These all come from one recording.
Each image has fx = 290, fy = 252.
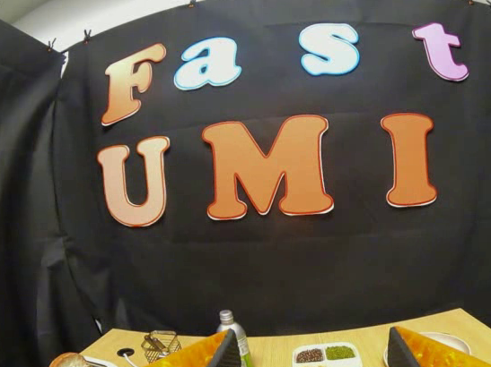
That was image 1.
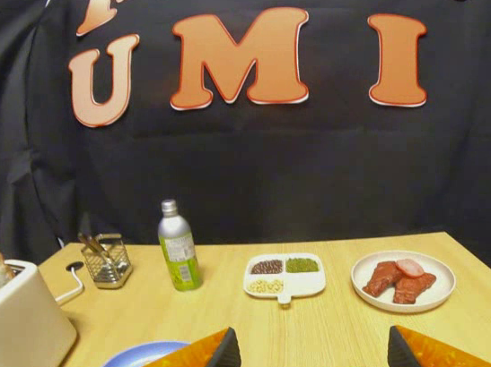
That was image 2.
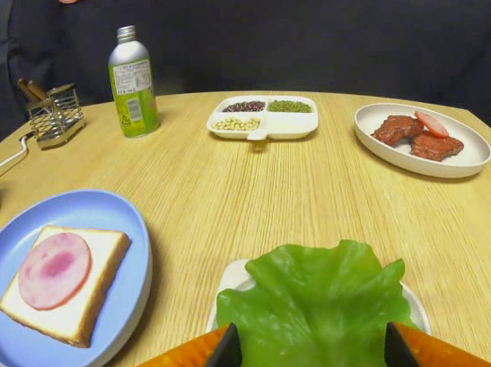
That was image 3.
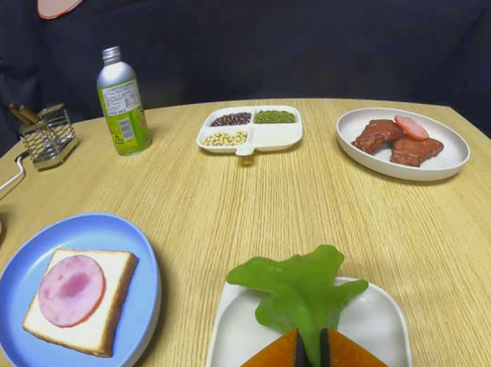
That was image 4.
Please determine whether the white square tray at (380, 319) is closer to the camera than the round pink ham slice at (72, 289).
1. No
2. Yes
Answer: 2.
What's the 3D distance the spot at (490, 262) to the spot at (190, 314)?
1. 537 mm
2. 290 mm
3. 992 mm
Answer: 2.
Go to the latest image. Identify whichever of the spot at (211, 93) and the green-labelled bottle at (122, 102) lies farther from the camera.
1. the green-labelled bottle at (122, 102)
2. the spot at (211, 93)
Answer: 2.
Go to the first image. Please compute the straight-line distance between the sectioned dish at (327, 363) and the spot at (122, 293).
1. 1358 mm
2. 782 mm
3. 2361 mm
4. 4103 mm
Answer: 2.
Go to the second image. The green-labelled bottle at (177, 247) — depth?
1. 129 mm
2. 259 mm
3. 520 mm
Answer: 3.
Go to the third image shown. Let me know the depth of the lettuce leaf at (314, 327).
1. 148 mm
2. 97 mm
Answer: 1.
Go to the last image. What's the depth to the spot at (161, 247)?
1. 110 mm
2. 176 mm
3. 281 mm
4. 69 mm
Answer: 3.
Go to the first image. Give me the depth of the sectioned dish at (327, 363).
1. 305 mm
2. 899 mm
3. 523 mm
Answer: 3.
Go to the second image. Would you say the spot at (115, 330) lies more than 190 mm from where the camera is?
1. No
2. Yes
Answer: 2.
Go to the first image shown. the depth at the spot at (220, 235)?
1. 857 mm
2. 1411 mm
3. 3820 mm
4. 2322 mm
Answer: 1.
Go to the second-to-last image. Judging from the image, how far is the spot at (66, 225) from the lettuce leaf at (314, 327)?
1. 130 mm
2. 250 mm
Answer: 2.
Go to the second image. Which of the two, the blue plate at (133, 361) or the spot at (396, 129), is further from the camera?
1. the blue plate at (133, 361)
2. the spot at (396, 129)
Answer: 2.
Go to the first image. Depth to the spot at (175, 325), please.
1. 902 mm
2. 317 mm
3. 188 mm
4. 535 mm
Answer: 1.
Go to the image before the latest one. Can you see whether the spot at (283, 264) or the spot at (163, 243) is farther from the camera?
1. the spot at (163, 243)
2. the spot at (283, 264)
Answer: 1.
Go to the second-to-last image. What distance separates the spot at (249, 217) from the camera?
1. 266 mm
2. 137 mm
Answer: 1.
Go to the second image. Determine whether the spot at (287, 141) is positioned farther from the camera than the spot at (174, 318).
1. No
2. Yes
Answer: 2.
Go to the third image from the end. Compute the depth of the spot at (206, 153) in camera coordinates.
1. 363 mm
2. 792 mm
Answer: 2.
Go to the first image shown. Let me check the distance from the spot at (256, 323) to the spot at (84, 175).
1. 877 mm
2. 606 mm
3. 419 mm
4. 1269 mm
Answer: 1.
